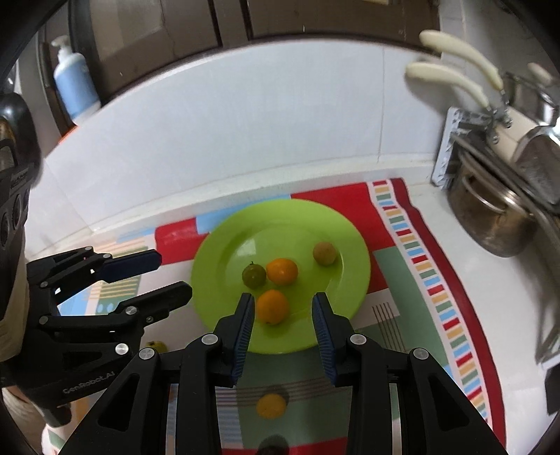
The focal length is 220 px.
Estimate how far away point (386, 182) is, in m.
0.319
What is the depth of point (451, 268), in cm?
22.7
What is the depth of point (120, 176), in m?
0.269
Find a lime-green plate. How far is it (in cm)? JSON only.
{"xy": [267, 231], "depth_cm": 30.3}
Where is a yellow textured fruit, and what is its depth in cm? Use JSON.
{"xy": [271, 406], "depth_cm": 14.7}
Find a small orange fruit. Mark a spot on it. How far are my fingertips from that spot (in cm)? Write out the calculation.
Where the fingertips would meet: pixel (284, 300), depth ~ 12.9 cm
Small orange fruit: pixel (280, 271), depth ~ 23.3 cm
Ahead = object depth - fingertip depth = 23.3 - 12.9 = 10.4 cm
Right of the fingertips ~ -0.3 cm
Down from the fingertips ~ -0.4 cm
Distance = sqrt(ahead**2 + right**2 + down**2) = sqrt(10.4**2 + (-0.3)**2 + (-0.4)**2) = 10.4 cm
